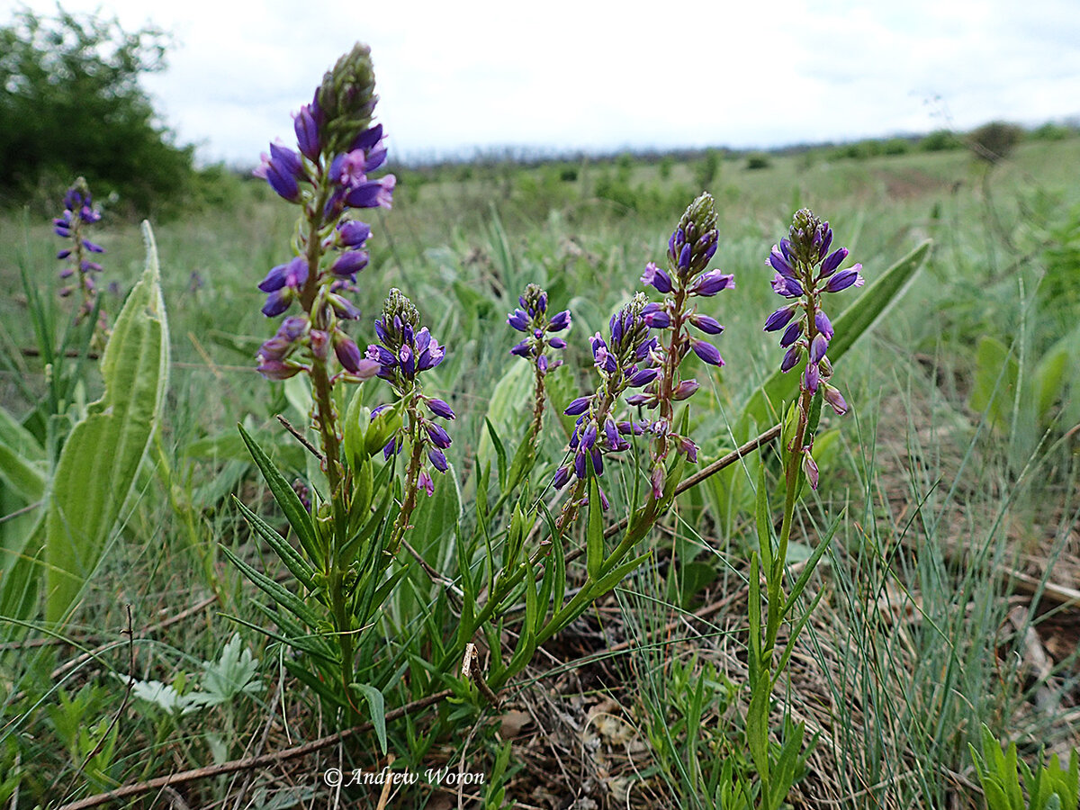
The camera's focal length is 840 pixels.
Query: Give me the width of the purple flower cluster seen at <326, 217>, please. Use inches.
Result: 1.1
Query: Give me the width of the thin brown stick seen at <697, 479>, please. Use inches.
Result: 0.1
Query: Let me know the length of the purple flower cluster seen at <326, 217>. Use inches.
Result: 2.5
